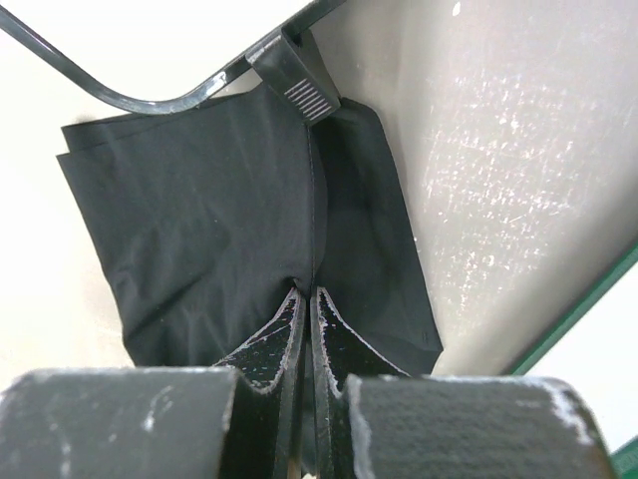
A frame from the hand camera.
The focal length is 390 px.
Of the surface at (218, 354) and the surface at (292, 185), the camera is farther from the surface at (218, 354).
The straight-line distance between the surface at (244, 108) and the surface at (470, 220) is 0.100 meters.
The surface at (244, 108) is farther from the camera than the surface at (525, 18) by 0.028 meters.
Going straight from the surface at (213, 196) to the surface at (292, 185) covers 0.040 meters.
In this image, the depth of the surface at (470, 220) is roughly 0.155 meters.
